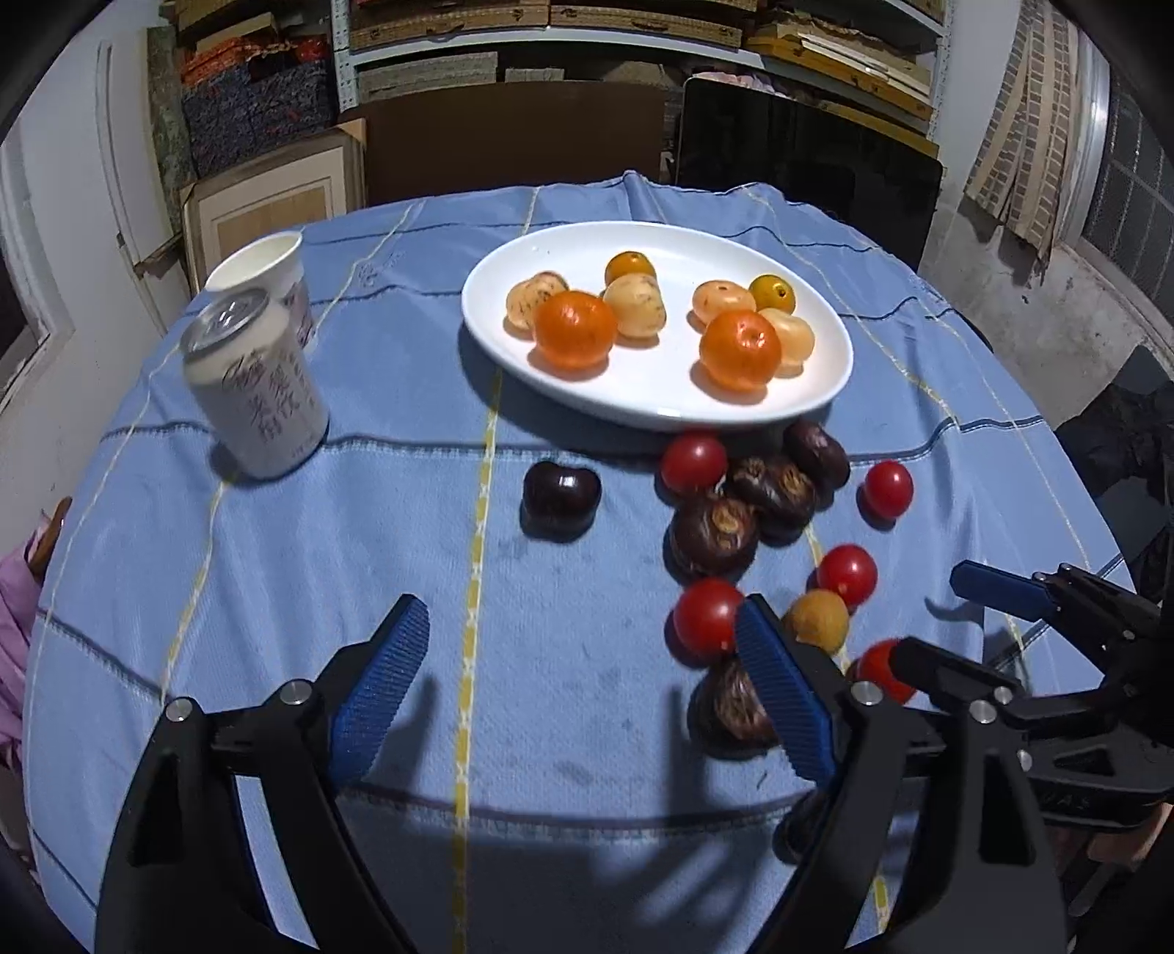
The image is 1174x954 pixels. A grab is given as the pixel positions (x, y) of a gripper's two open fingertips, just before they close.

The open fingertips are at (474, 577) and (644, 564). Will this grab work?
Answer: No

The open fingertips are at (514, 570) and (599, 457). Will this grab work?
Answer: No

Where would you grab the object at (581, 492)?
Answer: [[487, 487], [637, 532]]

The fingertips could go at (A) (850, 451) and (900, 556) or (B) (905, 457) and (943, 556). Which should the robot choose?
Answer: A

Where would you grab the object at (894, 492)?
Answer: [[847, 467], [911, 532]]

